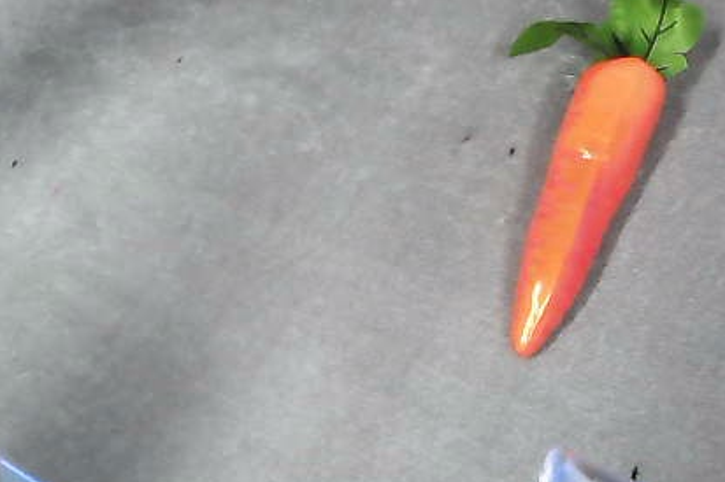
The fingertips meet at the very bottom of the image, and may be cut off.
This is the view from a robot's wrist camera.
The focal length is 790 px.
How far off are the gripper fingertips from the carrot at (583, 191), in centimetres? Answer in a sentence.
Distance from the claw tips to the carrot at (583, 191) is estimated at 25.8 centimetres.
